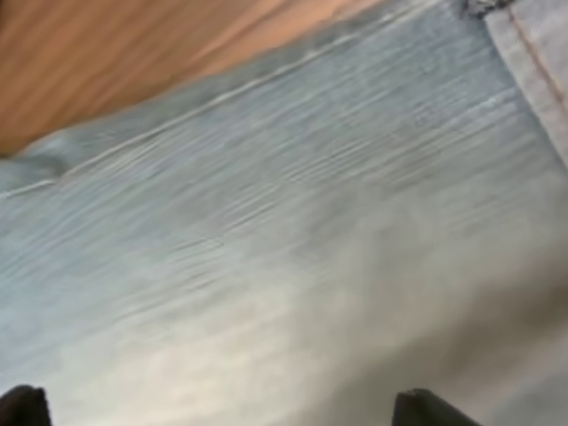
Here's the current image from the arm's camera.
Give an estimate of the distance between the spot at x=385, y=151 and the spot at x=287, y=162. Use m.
roughly 0.033 m

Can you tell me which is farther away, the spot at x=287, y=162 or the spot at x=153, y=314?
The spot at x=153, y=314 is further away.

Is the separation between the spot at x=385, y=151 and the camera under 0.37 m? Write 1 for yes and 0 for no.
1

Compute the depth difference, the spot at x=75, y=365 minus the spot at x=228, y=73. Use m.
It's 0.055 m deeper.

